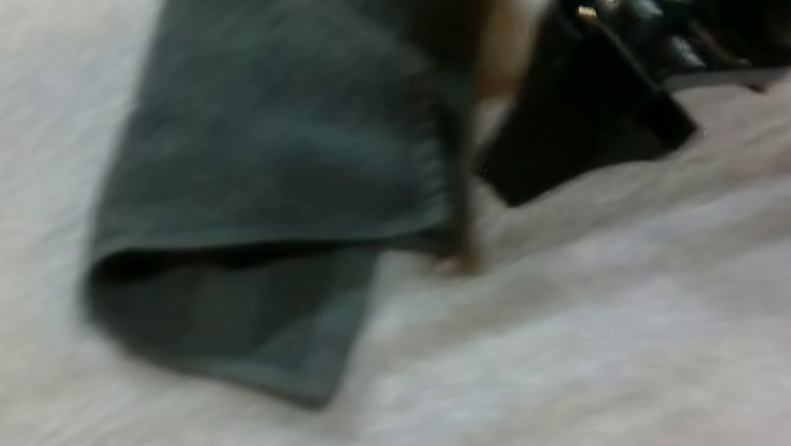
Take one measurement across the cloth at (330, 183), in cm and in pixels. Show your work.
Real size: about 14.5 cm
Endpoints: (129, 127), (455, 218)
Apparent size = sqrt((455 - 129)^2 + (218 - 127)^2) = 338 px
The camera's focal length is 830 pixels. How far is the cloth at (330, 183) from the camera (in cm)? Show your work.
Distance = focal length * real size / apparent size = 830 * 14.5 / 338 = 35.6 cm
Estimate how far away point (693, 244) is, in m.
0.342
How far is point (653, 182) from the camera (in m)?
0.355
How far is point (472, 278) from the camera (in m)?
0.333
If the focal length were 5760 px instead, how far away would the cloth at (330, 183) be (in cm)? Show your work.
Distance = focal length * real size / apparent size = 5760 * 14.5 / 338 = 247.1 cm
